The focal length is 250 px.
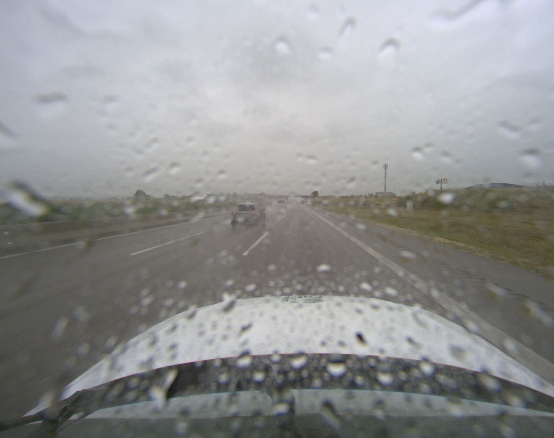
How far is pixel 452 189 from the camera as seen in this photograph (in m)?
43.7

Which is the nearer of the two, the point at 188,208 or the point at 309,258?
the point at 309,258

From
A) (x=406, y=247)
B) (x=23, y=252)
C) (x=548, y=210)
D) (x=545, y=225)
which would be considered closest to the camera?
(x=406, y=247)

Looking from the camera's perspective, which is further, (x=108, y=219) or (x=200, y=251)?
(x=108, y=219)

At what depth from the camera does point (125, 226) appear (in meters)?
15.4

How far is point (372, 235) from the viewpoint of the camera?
1060 centimetres

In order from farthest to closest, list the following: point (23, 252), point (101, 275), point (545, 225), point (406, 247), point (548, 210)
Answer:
1. point (548, 210)
2. point (545, 225)
3. point (23, 252)
4. point (406, 247)
5. point (101, 275)

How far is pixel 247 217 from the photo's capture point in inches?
546

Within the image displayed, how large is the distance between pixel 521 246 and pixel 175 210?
22.3 metres

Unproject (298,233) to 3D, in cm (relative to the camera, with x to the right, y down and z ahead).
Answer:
(108, 66, 1183)

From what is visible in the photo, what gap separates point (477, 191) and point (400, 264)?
39.7 meters

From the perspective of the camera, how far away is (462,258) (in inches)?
245

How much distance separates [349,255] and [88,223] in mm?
12760

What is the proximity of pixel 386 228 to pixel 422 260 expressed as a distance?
7562 mm

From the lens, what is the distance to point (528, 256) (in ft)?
22.3

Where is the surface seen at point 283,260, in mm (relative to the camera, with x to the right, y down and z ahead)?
(201, 1023, 6546)

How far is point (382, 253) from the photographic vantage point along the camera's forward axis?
7116mm

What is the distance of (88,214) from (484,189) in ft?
144

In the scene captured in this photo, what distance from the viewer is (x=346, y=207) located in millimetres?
55203

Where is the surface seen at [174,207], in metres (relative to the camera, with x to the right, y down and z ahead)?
(-8.51, -1.00, 22.10)

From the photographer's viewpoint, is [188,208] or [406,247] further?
[188,208]

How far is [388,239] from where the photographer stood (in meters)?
9.40

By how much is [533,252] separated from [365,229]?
21.7 ft
